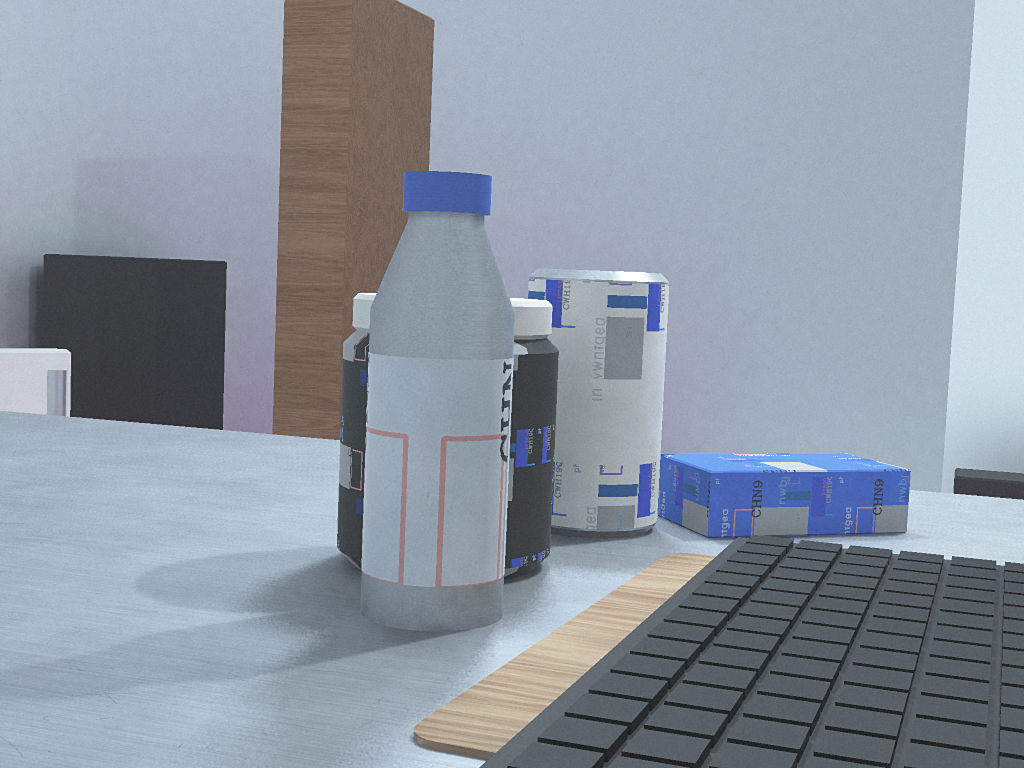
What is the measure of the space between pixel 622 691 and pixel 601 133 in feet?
14.601

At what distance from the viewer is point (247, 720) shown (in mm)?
354

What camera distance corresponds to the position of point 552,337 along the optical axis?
61.4 centimetres

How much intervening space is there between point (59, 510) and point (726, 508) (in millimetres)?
312

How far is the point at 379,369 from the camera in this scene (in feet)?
1.477

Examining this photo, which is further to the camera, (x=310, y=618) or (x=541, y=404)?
(x=541, y=404)

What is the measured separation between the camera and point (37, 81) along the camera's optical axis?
3.595 metres

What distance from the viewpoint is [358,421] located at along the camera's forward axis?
0.522 m

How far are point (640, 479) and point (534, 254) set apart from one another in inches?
156.22

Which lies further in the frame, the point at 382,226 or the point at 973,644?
the point at 382,226

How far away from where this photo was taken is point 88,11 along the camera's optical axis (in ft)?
11.986

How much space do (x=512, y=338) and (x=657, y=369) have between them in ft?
0.580

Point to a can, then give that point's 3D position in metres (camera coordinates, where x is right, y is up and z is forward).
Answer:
(606, 398), at (0.043, -0.007, 0.609)

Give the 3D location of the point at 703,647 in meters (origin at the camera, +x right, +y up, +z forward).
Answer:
(0.054, -0.074, 0.380)

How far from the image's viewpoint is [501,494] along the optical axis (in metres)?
0.459

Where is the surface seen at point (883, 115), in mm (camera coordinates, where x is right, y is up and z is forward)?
(1506, 1088, 5468)

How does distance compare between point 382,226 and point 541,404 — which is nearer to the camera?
point 541,404

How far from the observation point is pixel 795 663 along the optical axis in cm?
36.1

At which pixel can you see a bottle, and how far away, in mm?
(438, 416), 442 mm
